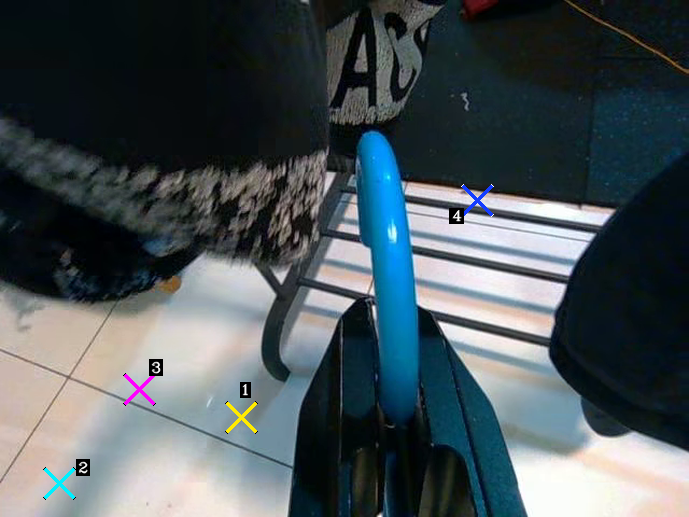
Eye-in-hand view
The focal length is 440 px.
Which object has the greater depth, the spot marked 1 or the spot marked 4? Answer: spot marked 4
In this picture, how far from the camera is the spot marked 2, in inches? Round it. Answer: 29
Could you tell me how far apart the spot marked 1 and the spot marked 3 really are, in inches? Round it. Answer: 9
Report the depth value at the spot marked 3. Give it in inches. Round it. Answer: 32
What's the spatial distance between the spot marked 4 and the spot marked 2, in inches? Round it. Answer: 36
